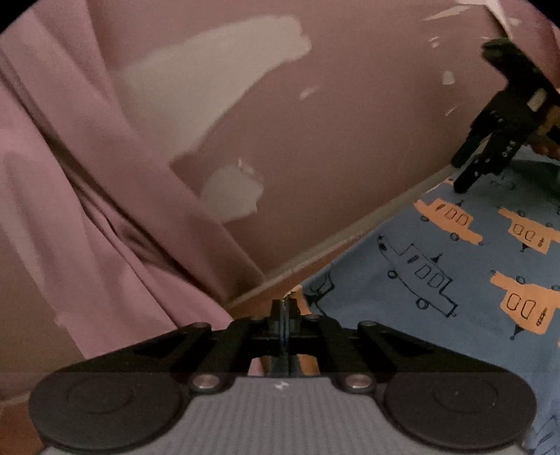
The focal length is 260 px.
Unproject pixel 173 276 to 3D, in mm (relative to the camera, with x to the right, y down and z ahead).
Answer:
(-90, 28, 203)

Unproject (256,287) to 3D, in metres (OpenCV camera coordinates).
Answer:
(-0.030, 0.051, 0.292)

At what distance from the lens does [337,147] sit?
29.6cm

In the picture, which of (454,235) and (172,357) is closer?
(172,357)

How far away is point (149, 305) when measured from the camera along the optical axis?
0.186 metres

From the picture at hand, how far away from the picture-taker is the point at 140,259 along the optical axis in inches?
7.43

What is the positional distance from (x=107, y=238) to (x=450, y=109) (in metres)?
0.461

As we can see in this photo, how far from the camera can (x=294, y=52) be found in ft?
0.761

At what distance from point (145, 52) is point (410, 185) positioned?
380 mm

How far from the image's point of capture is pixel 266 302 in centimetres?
26.3

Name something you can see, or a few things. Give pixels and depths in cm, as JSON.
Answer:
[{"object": "mauve wall", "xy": [350, 122], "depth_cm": 28.5}, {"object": "pink curtain", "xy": [87, 209], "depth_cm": 15.9}, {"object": "pants", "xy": [437, 265], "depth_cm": 20.8}]

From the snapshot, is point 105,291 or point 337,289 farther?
point 337,289

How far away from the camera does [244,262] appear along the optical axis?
0.949 ft

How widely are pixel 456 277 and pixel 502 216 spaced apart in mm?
103

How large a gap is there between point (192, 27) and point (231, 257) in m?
0.258

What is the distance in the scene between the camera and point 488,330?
0.144 metres

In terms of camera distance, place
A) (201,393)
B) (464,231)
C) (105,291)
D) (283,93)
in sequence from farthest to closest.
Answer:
(283,93)
(464,231)
(105,291)
(201,393)

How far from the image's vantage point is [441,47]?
0.821 ft
